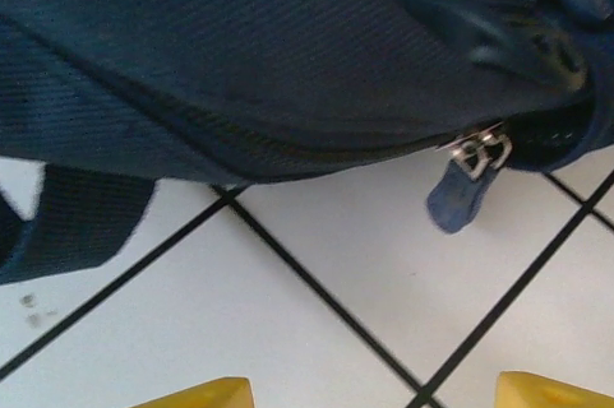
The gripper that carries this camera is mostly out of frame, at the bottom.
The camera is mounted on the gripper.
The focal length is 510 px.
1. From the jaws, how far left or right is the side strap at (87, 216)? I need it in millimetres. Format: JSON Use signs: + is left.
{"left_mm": 56}
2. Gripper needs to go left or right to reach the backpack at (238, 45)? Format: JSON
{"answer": "left"}
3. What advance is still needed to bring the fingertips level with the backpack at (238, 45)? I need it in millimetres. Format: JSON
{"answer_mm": 11}
